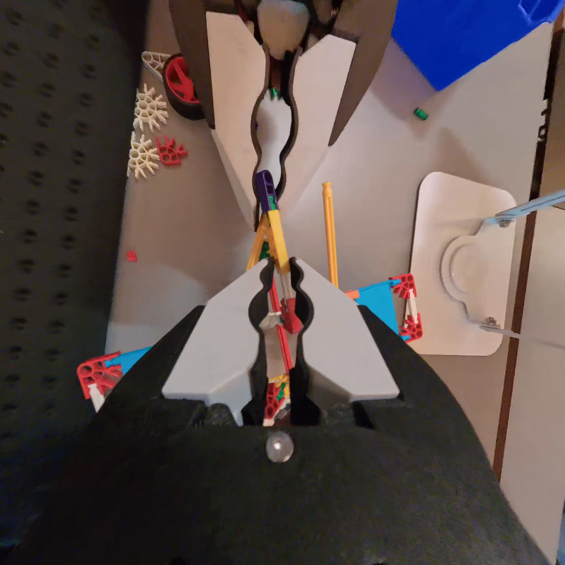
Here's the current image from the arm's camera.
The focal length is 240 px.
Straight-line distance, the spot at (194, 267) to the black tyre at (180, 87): 158 millimetres.
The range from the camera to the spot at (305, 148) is 129 millimetres.
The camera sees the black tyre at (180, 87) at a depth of 207 millimetres.
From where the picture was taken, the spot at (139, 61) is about 199 millimetres away.
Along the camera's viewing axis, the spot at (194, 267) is 226 millimetres out.
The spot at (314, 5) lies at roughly 95 millimetres from the camera.
